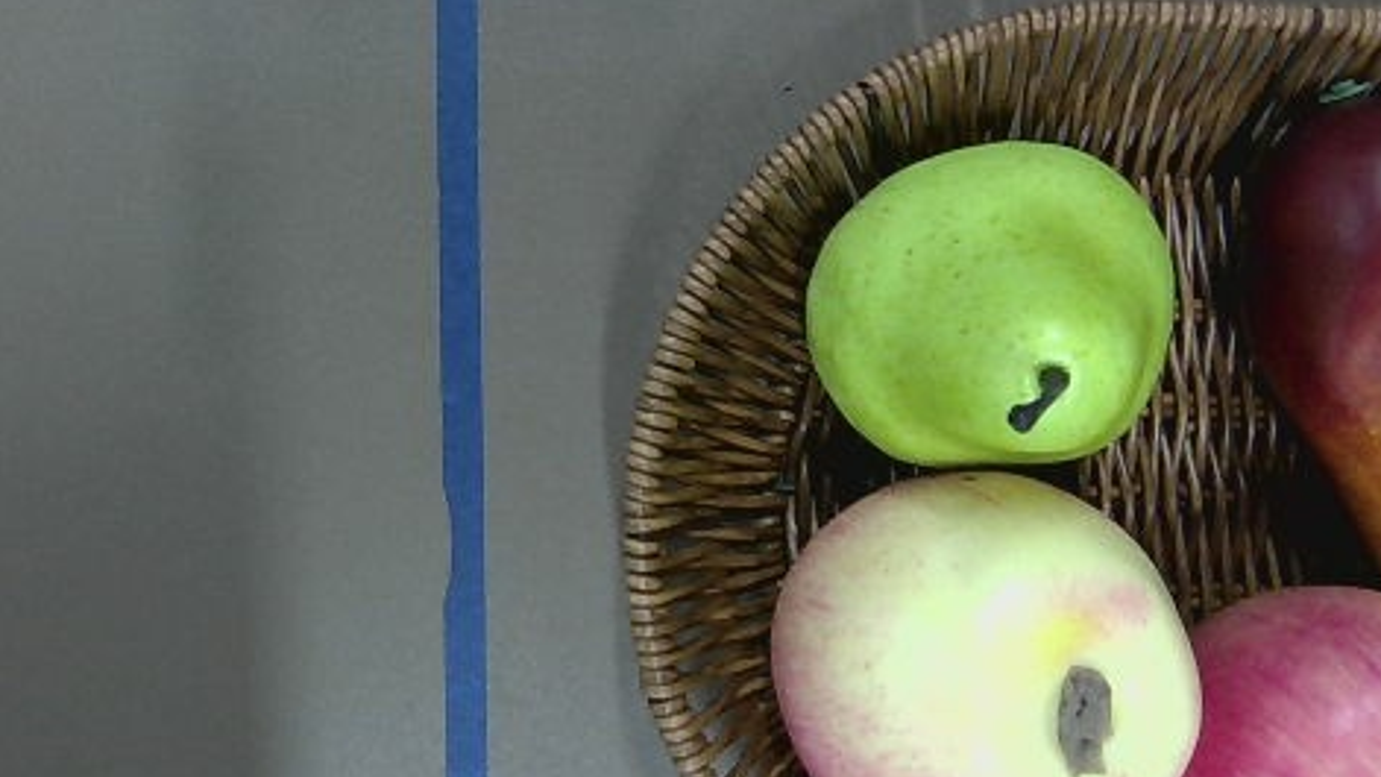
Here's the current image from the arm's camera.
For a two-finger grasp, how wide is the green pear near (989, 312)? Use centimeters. 7.4 centimeters
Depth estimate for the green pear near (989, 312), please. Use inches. 10.3 inches
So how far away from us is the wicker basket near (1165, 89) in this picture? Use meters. 0.314 meters
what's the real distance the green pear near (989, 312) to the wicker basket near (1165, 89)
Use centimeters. 9.3 centimeters
